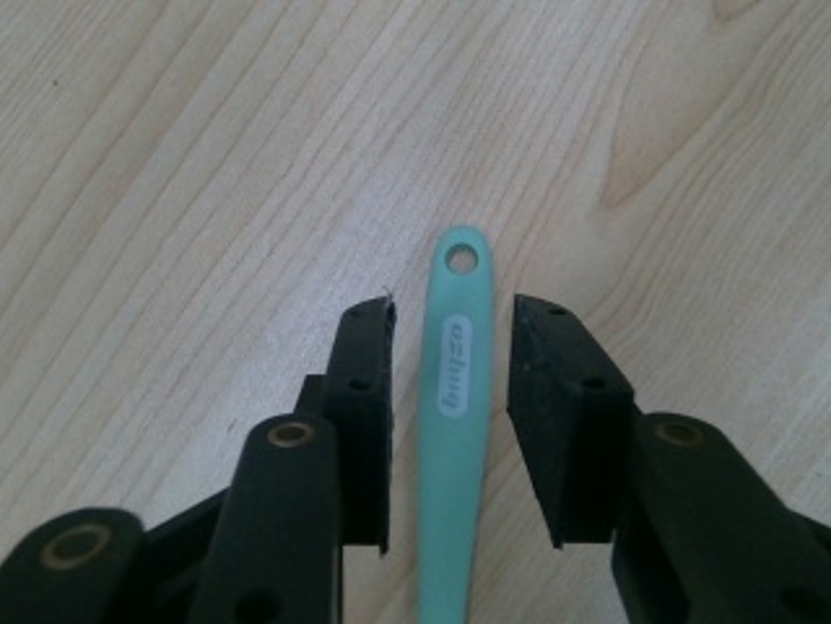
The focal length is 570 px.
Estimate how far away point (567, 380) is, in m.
0.08
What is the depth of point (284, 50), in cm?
15.3
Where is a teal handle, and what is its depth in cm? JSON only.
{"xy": [458, 336], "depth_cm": 14.1}
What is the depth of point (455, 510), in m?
0.14
